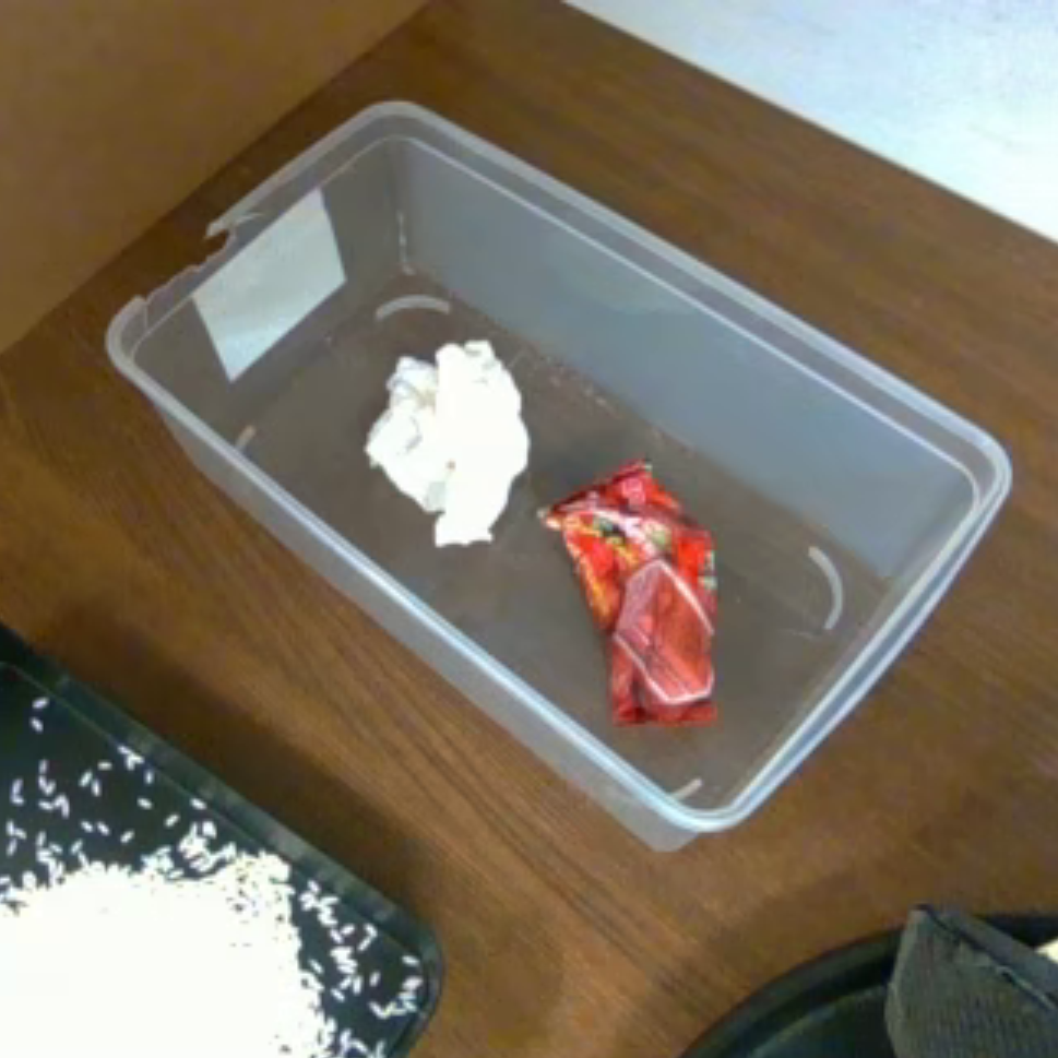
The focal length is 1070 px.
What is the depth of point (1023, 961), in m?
0.079
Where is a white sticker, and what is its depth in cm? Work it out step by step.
Position in the image: (286, 273)
Edge pixels: (209, 340), (331, 231)
Size in the image = sqrt((331 - 209)**2 + (340 - 231)**2) = 164 px
Actual size ~ 8.0 cm
Depth = focal length * actual size / size in the image = 1070 * 8.0 / 164 = 52.2 cm
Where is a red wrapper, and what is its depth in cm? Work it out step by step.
Position in the image: (640, 551)
Edge pixels: (609, 479), (697, 722)
Size in the image = sqrt((697 - 609)**2 + (722 - 479)**2) = 258 px
Actual size ~ 11.2 cm
Depth = focal length * actual size / size in the image = 1070 * 11.2 / 258 = 46.4 cm
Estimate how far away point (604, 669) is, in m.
0.458
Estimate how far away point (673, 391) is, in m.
0.490
